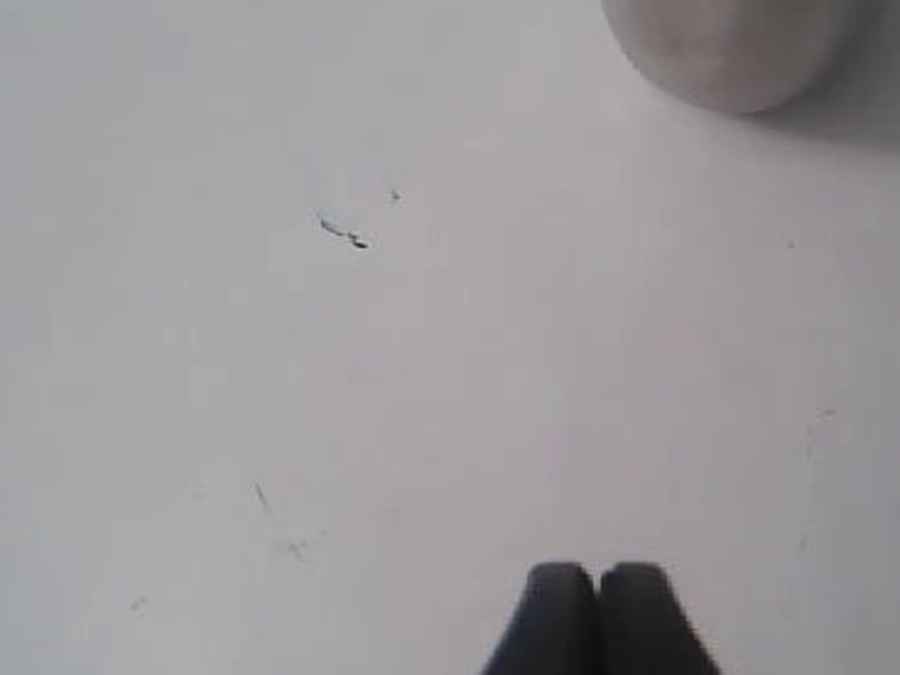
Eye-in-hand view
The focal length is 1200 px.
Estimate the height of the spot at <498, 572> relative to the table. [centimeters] 0.0
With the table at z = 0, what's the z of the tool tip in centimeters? 15.0
